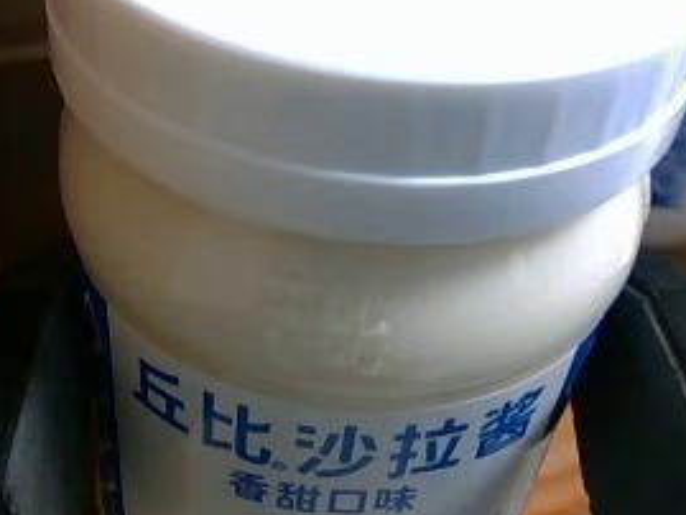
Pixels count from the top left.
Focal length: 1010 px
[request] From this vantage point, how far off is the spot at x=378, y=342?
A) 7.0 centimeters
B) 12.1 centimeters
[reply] A
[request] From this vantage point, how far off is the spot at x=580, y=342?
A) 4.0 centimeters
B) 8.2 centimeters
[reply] B
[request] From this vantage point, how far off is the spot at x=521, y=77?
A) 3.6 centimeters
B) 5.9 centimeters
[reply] B
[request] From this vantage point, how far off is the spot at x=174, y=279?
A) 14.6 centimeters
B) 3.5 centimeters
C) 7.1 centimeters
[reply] C
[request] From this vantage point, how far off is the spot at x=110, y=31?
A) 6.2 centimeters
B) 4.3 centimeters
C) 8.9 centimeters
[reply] A
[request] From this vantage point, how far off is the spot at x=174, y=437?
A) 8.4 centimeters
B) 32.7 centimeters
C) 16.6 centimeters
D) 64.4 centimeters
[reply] A
